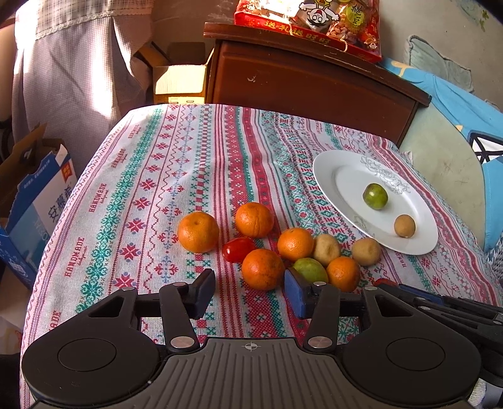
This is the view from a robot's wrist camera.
Starting from the middle of the photo, should the arm slide right or left to touch the patterned cloth near (168, 162)? -> left
Would cropping away the right half of the photo leave the green fruit near (374, 195) in it? -> no
